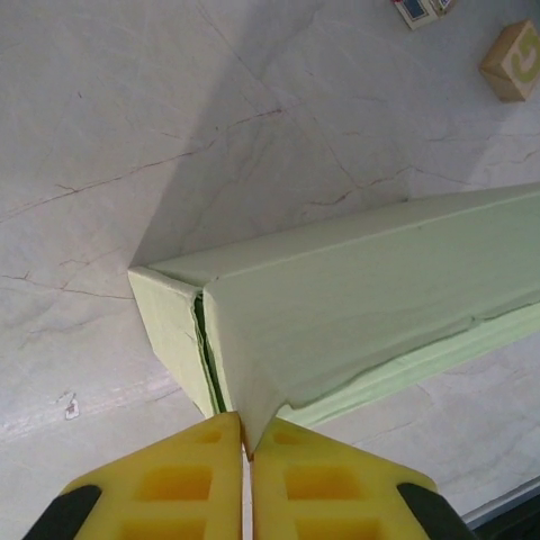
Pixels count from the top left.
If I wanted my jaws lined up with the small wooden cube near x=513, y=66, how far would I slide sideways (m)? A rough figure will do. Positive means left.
-0.14
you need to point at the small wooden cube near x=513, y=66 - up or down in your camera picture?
up
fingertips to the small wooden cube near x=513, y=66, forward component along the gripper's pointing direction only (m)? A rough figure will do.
0.19
